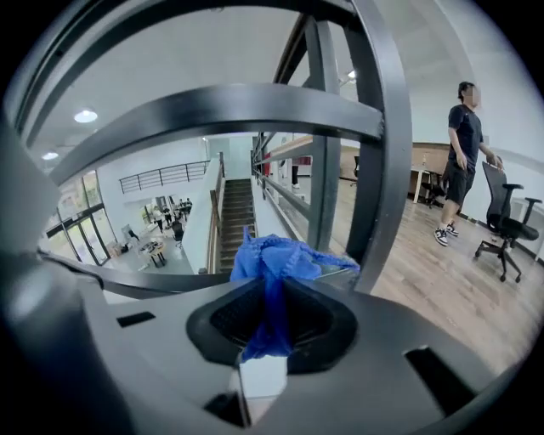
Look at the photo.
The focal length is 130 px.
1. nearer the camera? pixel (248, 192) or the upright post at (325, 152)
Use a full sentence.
Weighing pixel (248, 192) against the upright post at (325, 152) for camera distance, the nearer is the upright post at (325, 152).
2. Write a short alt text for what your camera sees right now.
A fisheye view through dark metal railings of a bright, two-level office with a staircase going down.
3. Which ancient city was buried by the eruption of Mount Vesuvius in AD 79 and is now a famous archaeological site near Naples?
Pompeii was buried by the eruption of Mount Vesuvius in AD 79.
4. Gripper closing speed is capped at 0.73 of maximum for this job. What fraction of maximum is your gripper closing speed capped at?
0.73 of maximum
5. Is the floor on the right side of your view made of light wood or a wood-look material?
Yes, it is.
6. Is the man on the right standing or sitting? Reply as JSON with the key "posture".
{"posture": "standing"}
